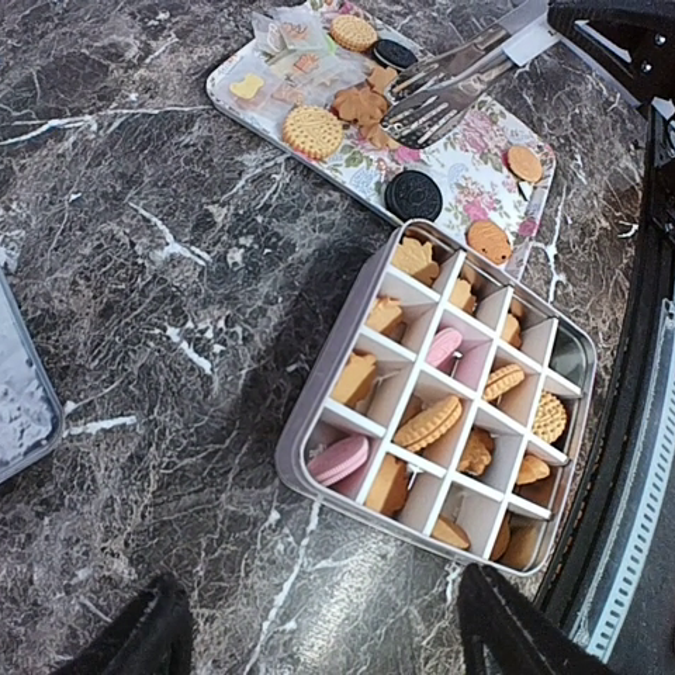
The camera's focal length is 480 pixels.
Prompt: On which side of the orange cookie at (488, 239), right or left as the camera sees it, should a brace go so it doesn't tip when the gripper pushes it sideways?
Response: right

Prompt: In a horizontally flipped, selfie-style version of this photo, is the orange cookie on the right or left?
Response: left

